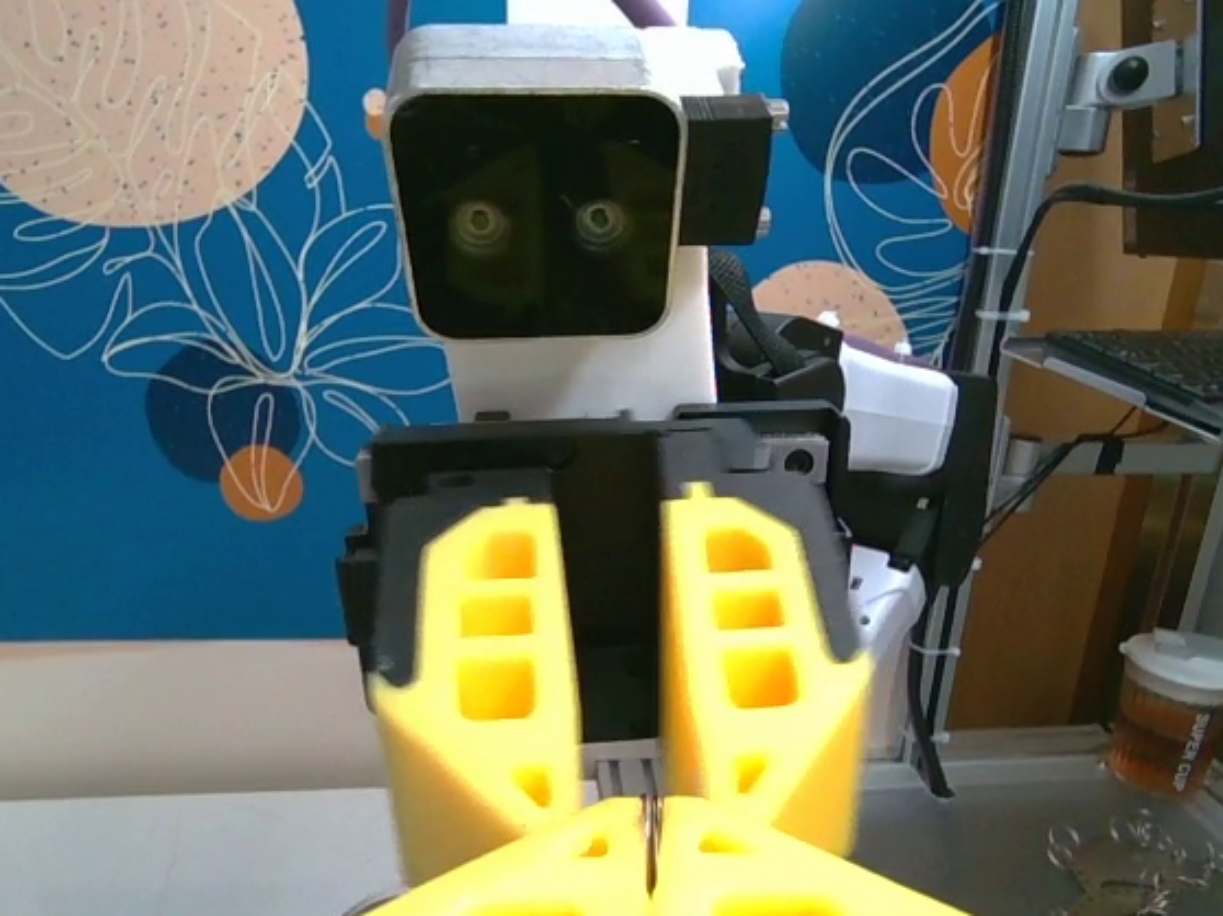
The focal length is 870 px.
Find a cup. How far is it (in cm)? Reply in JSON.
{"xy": [1182, 680], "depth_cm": 71.8}
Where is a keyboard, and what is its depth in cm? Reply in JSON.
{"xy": [1193, 367], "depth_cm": 60.3}
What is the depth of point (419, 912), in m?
0.068
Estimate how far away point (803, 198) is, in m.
0.639
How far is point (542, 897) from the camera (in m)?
0.072
